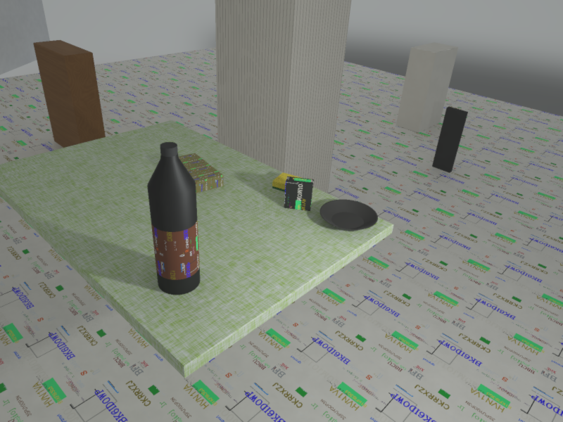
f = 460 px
Question: How far away does the bottle @ <174, 223> sit from the point where this was shot in m? Just the number.
Answer: 0.84

Question: Distance of the plate @ <348, 214> from the lens in m? Just the number.
Answer: 1.24

Question: Give the depth of the box @ <298, 193> relative to the camera. Measure in m. Just the number.
Answer: 1.23

Question: Checking: how far is the spot at pixel <216, 175> from my camera right now in m? Just the number.
Answer: 1.32

Question: the depth at the spot at pixel <27, 205> in m? Just the number.
Answer: 1.20

Question: What's the z-distance of the spot at pixel <186, 234> from the camera in m? Just the number.
Answer: 0.87

Question: how far is the spot at pixel <186, 234> from the plate @ <348, 214> in real life
Measure in m. Just the number.
Answer: 0.52

Question: What's the z-distance of the spot at pixel <264, 201> from the camera in m? Just the number.
Answer: 1.28

